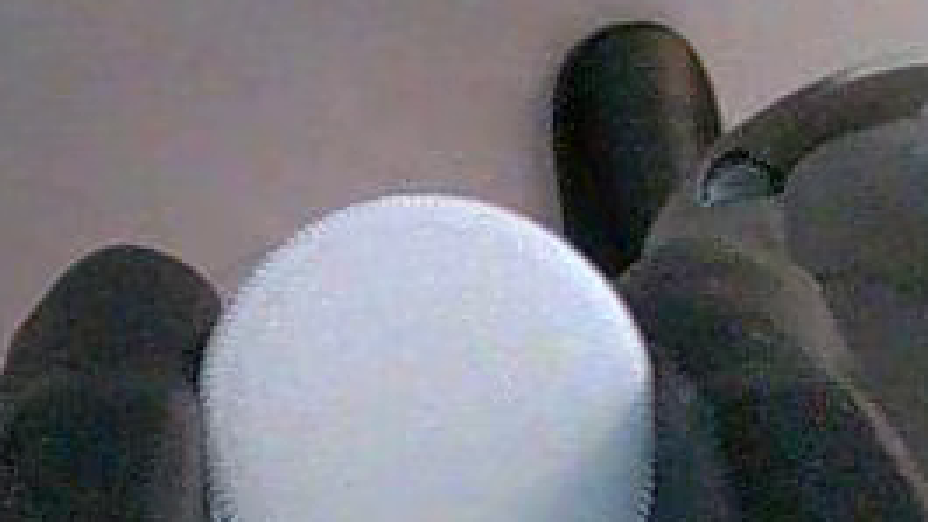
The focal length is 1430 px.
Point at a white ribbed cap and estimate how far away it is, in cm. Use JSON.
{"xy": [421, 376], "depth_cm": 8.5}
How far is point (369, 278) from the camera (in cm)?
8.6
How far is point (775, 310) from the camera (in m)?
0.09
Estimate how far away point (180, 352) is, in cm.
8.9
